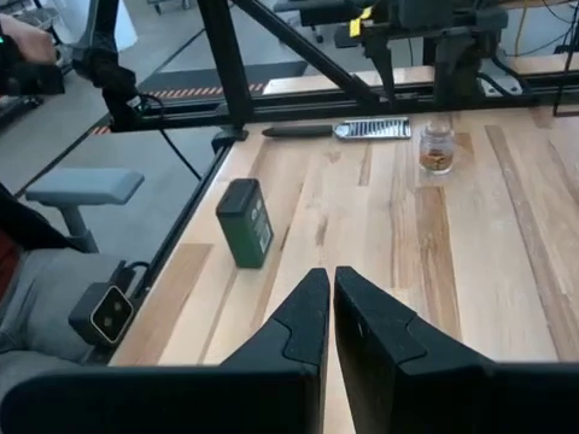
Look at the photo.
estimated 3D distance, the spot at pixel (334,197) to the metal grater seen at (370,128): 0.169m
lens-to-spot at pixel (380,222) distance: 0.450m
Distance (the spot at pixel (188,352), the spot at pixel (163,33)): 4.897m
the spot at pixel (163,33) depth (from camera): 4.508m
the metal grater seen at (370,128) z-depth: 0.606m
farther from camera (the spot at pixel (188,352) vs the spot at pixel (524,200)): The spot at pixel (524,200)
estimated depth of the dark green tin seen at (244,222): 0.386m
